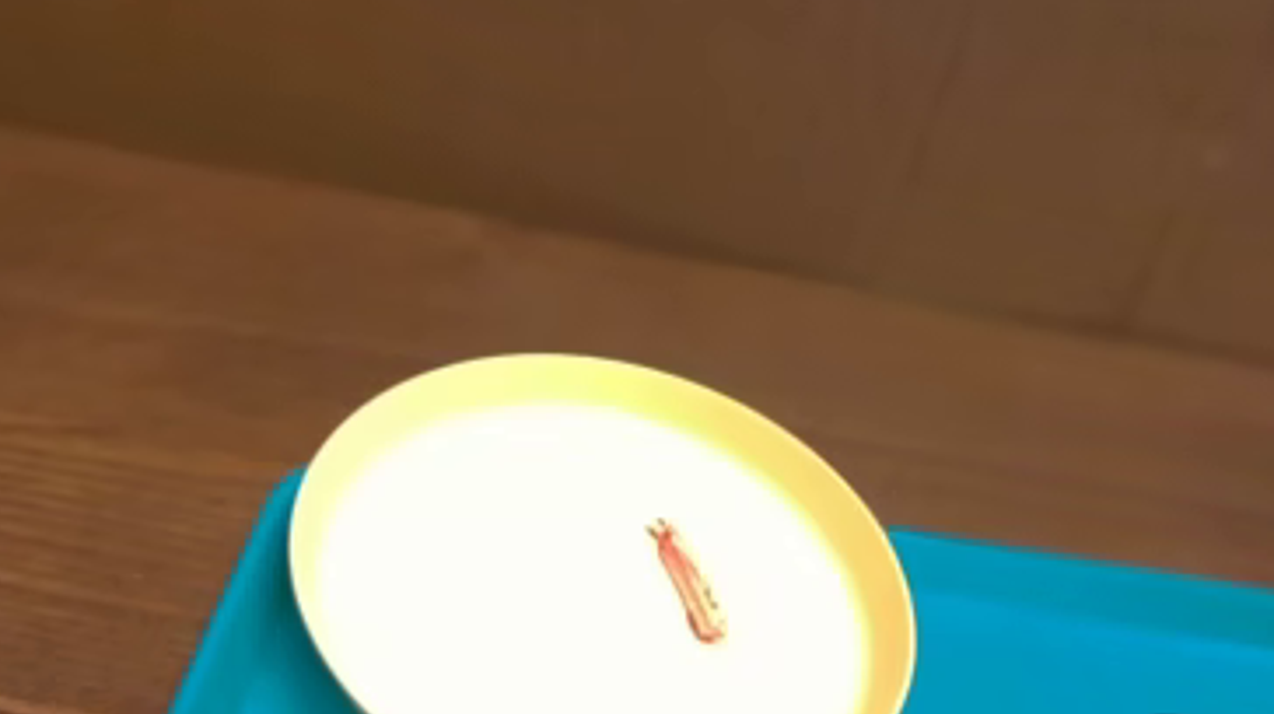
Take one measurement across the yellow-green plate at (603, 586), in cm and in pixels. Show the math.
Physical size ≈ 18.2 cm
Opposite edges: (293, 527), (913, 660)
Apparent size = sqrt((913 - 293)^2 + (660 - 527)^2) = 634 px
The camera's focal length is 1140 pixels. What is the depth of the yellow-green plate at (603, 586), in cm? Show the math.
Depth = focal length * physical size / apparent size = 1140 * 18.2 / 634 = 32.7 cm
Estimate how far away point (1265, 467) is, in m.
0.518
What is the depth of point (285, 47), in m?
0.597
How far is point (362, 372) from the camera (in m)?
0.456
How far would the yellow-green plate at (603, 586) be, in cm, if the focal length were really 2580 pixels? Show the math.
Depth = focal length * physical size / apparent size = 2580 * 18.2 / 634 = 74.1 cm
